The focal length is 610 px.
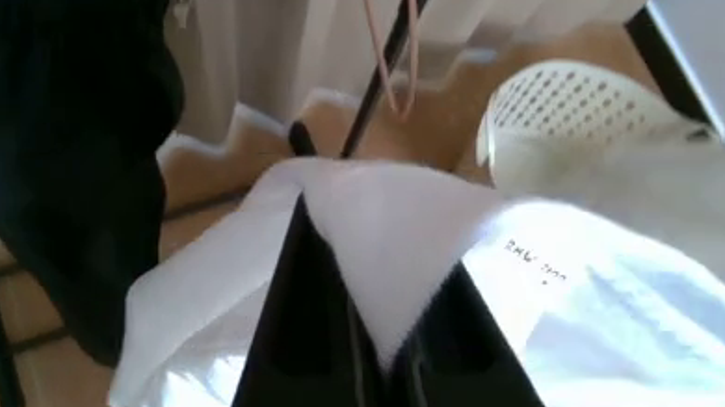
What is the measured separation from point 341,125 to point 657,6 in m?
0.862

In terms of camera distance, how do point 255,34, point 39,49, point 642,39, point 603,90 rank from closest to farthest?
point 39,49 → point 255,34 → point 603,90 → point 642,39

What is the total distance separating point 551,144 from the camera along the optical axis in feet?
4.892

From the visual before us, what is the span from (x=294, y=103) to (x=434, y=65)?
0.374 m

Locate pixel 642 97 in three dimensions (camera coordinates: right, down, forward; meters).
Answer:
(0.560, -0.213, 1.280)

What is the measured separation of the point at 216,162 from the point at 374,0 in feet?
1.645

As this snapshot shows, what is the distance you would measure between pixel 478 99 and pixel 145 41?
126.0cm

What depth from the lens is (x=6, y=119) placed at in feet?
0.969

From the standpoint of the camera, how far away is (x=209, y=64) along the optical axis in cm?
97.6

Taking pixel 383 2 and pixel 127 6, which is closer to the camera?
pixel 127 6

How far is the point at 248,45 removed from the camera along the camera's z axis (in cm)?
108.9

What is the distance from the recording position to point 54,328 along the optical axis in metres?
1.174

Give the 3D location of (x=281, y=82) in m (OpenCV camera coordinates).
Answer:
(-0.160, -0.235, 1.181)

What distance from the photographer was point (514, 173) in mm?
1479

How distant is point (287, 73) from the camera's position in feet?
3.748

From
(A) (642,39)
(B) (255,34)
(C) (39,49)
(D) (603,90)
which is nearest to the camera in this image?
(C) (39,49)

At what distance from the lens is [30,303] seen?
1180 millimetres

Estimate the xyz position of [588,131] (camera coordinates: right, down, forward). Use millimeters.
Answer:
(500, -161, 1409)

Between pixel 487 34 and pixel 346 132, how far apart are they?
0.413 m

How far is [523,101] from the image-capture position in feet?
4.469

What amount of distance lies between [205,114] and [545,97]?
72.8cm

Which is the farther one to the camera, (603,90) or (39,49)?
(603,90)
